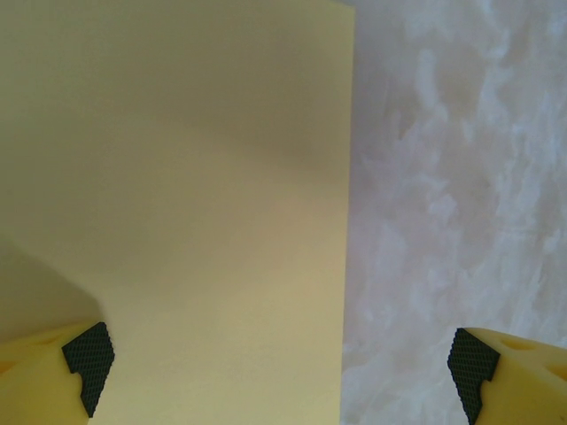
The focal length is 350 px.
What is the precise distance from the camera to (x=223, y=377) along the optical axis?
0.118 meters

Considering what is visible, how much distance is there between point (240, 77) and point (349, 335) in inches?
4.31

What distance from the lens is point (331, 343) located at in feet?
0.465

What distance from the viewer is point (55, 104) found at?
0.273 feet

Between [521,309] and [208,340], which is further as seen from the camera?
[521,309]

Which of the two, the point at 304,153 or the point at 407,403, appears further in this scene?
the point at 407,403

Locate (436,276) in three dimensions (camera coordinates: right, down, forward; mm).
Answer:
(80, 31, 174)

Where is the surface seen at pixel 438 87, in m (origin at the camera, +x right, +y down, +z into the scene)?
(0.073, -0.058, 0.156)

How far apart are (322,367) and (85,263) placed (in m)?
0.098

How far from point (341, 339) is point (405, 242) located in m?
0.052

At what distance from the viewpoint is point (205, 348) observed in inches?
4.44

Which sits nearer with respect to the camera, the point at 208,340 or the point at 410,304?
the point at 208,340

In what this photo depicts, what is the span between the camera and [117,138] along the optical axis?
91 mm

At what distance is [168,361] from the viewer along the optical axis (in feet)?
0.350

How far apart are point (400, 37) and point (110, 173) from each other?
12.2cm

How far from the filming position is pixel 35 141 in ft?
0.270

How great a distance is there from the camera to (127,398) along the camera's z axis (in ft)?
0.333

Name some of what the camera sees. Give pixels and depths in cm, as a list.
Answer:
- sheet [178,196]: 10.2 cm
